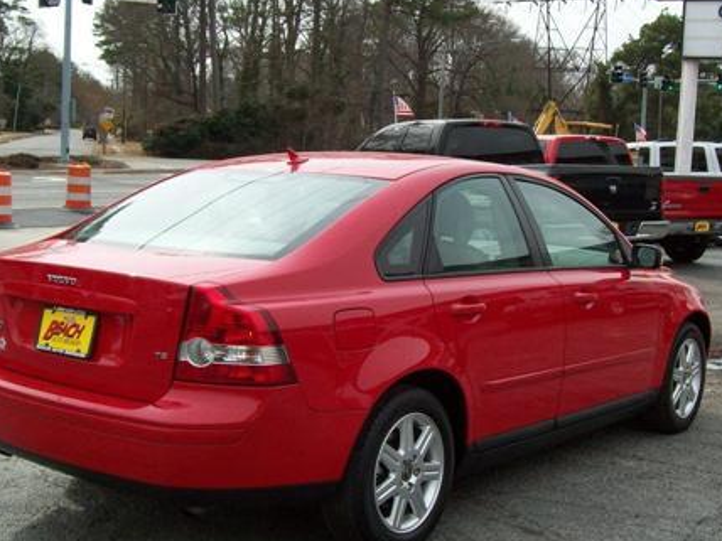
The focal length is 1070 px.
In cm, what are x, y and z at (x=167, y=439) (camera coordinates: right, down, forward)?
(-66, 57, 363)

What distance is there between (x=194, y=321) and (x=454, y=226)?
1418mm

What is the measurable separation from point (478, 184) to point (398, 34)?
57617mm

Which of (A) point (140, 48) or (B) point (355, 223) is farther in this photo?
(A) point (140, 48)

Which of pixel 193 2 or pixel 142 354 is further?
pixel 193 2

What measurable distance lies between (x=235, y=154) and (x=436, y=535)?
2085 inches

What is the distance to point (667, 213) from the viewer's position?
52.3ft

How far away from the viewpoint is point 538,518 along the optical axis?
4.75 metres

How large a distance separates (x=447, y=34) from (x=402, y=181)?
61.0m

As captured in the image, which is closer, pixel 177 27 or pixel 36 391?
pixel 36 391

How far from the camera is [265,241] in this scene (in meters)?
4.19

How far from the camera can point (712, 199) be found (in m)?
16.2

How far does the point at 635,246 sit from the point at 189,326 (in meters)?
3.12

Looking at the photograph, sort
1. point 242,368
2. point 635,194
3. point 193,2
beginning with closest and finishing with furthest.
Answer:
point 242,368 < point 635,194 < point 193,2

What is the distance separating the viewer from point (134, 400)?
149 inches

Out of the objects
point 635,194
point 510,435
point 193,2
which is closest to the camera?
point 510,435

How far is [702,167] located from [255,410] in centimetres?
1880

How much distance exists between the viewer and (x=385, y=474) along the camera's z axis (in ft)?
13.7

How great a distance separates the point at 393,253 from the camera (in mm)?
4299

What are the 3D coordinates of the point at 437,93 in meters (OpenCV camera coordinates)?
(5.02, -11.58, 70.62)

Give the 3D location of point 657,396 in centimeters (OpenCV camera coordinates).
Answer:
(168, 72, 604)

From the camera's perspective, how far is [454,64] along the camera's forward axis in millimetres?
68483

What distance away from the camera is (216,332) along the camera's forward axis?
12.1 feet
